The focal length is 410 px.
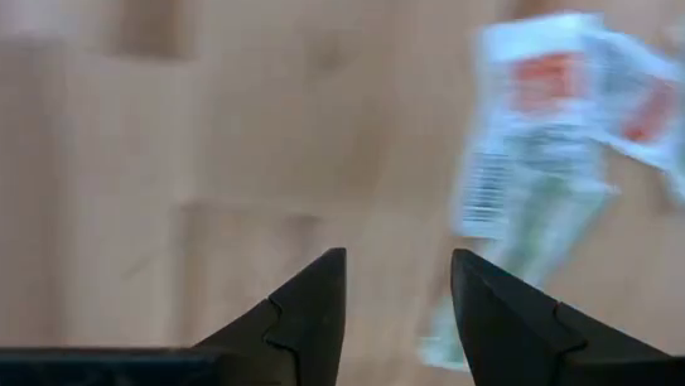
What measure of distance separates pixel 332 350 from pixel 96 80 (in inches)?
3.72

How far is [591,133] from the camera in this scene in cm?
13.2

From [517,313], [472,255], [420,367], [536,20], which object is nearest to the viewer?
[517,313]

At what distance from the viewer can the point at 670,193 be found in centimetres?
14.3

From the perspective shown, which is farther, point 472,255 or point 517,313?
point 472,255

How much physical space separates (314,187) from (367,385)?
0.081 meters

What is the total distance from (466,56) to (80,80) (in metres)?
0.109

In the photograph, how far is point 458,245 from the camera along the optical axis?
14.1 cm

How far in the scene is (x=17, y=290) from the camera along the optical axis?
0.127 metres

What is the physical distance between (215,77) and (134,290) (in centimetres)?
7.2

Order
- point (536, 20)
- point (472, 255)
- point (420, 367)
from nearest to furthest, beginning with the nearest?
point (472, 255) → point (536, 20) → point (420, 367)

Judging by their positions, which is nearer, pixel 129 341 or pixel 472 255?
pixel 472 255

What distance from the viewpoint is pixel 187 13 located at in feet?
0.367

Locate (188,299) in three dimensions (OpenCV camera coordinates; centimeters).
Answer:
(-5.0, 3.5, 13.5)

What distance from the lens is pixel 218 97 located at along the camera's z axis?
0.389 ft

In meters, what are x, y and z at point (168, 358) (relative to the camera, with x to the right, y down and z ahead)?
(-0.015, 0.014, 0.035)

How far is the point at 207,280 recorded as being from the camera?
0.439 feet

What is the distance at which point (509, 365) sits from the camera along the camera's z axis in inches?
2.79

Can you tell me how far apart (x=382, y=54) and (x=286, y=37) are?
1.10 inches

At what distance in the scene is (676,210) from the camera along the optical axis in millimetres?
147

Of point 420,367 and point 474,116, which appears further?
point 420,367

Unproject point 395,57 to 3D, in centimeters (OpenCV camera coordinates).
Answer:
(1.6, -4.0, 12.1)
